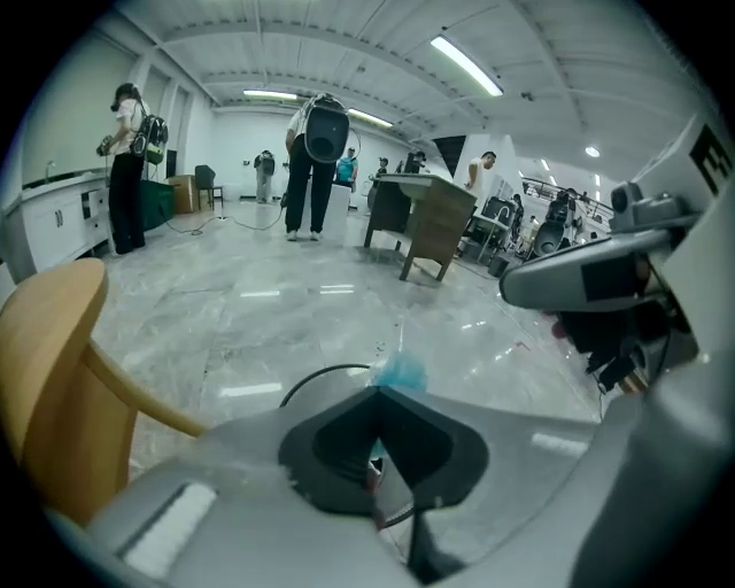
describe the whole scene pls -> It's a bright indoor space with a glossy tiled floor, white walls and strip lights on the ceiling. Several people are standing around, some with packs on their backs, with white cabinets on the left and a desk past the middle. Up close there's a curved wooden piece on the left, gray equipment on the right and the dark gripper at the bottom.
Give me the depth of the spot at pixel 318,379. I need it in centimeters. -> 49.7
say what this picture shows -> A fisheye gripper-camera view of a large white room with a shiny tiled floor, several people standing around, some wearing backpack-like gear, and a few pieces of furniture.
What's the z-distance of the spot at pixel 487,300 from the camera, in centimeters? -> 142.3
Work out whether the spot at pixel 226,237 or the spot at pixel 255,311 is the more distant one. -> spot at pixel 226,237
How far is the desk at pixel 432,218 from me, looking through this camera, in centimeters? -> 104.8
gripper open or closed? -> Looks at least partly open.
